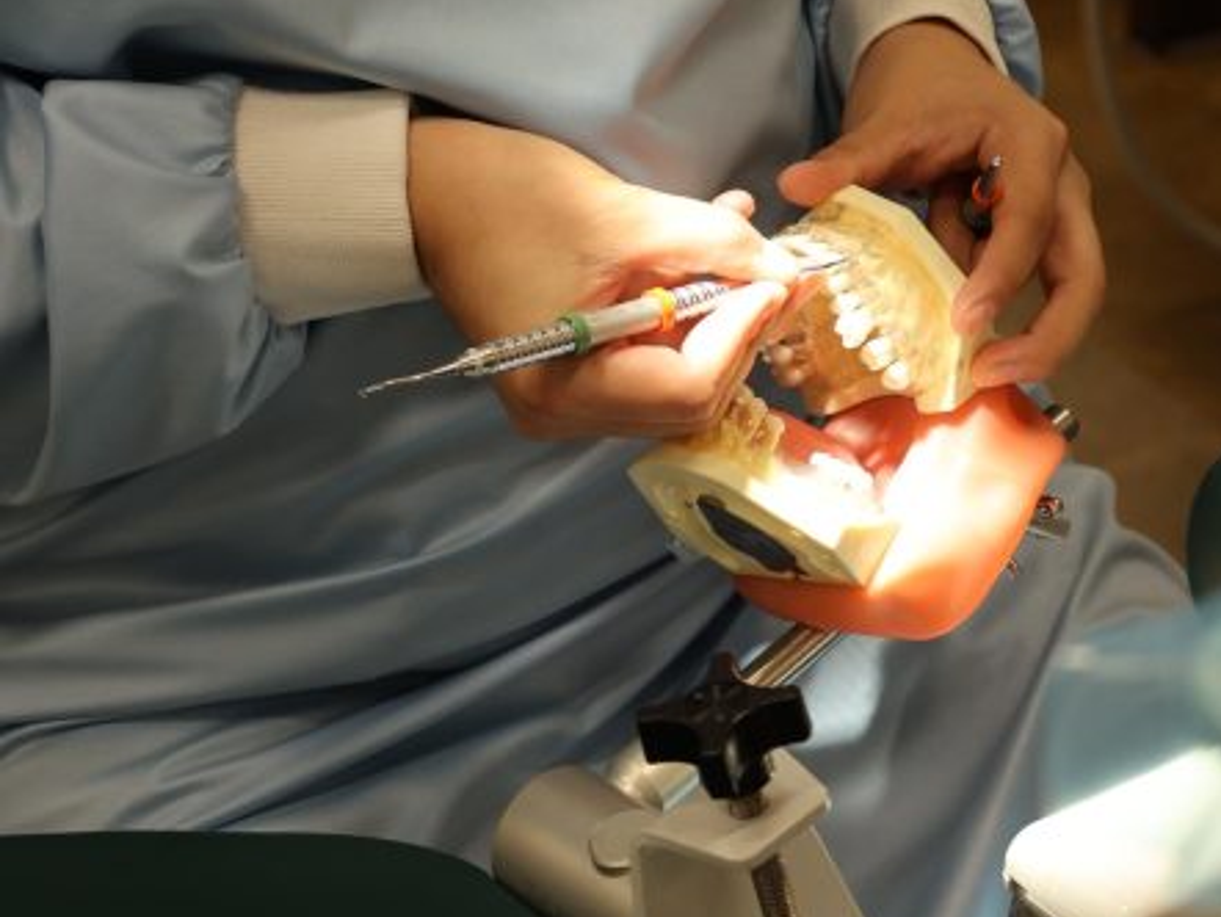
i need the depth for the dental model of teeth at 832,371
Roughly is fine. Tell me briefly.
0.93 m or so.
